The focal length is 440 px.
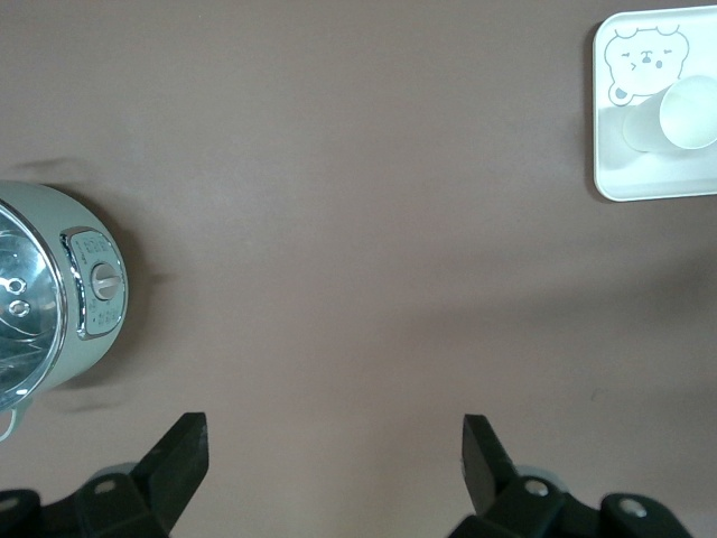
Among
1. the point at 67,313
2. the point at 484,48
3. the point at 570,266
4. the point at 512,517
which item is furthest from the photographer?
the point at 570,266

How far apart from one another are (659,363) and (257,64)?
64.6cm

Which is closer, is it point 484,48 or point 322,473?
point 484,48

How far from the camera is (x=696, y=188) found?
545 millimetres

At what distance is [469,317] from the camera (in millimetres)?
565

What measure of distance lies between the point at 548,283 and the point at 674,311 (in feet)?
0.576

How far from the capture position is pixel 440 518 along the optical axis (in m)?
0.600

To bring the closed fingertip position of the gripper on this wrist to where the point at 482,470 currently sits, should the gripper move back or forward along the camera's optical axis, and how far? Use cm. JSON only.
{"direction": "back", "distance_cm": 4.0}

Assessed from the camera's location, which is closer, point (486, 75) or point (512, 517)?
point (512, 517)

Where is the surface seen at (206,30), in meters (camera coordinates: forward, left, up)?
(0.516, 0.186, 0.291)

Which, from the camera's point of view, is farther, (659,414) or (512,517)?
(659,414)

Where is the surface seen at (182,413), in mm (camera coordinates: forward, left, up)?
(576, 240, -185)

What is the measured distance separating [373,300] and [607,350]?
1.047 ft

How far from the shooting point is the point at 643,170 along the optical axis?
0.542 meters

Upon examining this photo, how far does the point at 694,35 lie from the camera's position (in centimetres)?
52.4

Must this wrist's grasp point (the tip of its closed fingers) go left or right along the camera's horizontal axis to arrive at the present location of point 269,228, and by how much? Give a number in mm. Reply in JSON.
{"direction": "left", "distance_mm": 106}

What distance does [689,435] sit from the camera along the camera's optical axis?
590 mm

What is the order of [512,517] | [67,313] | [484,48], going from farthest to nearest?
[484,48] → [67,313] → [512,517]

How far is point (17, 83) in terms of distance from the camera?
520 millimetres

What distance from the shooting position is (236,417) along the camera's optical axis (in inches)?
22.74

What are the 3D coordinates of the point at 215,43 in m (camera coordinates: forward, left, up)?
(0.518, 0.176, 0.277)

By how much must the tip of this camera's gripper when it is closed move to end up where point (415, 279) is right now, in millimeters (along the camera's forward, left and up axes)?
(393, -78, 55)

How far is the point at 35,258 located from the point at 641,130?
0.702 meters

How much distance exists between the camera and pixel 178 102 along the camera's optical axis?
1.725ft

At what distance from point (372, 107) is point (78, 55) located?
358mm

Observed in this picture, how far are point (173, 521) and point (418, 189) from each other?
46.9 cm

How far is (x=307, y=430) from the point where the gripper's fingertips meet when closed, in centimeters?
44.7
